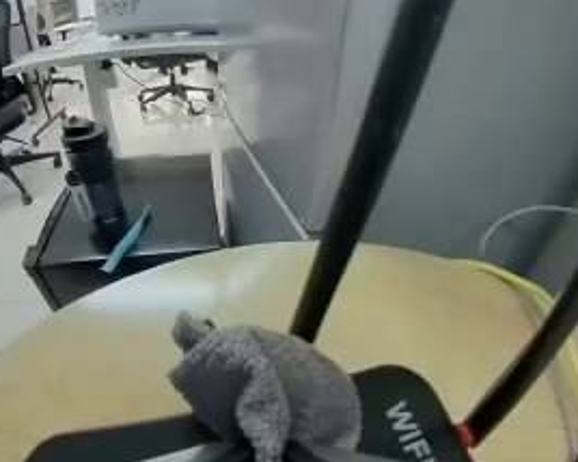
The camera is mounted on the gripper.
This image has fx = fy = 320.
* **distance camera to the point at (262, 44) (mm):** 374
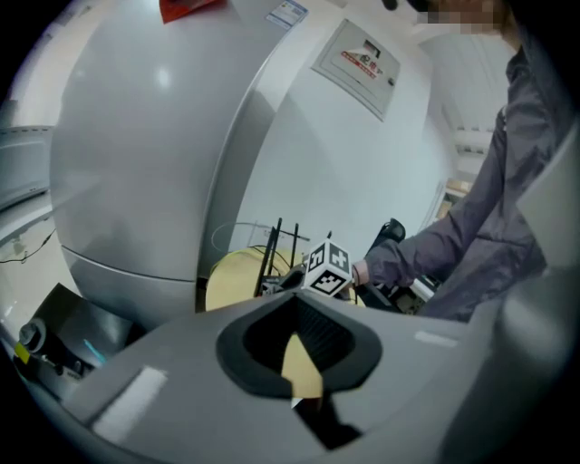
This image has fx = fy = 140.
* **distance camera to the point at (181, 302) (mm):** 347
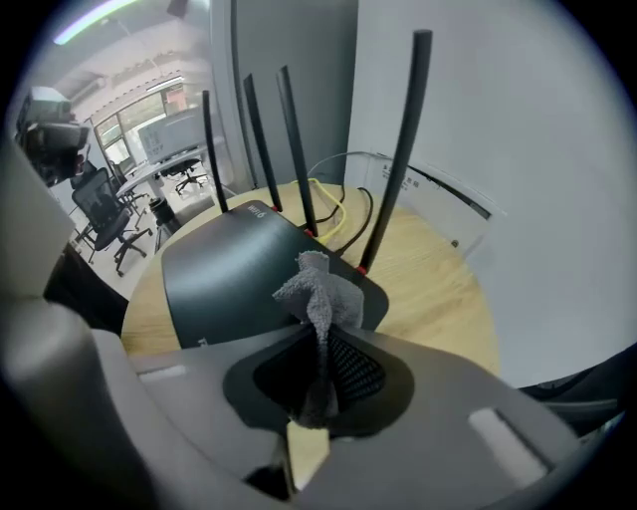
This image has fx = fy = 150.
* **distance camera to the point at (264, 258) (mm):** 155
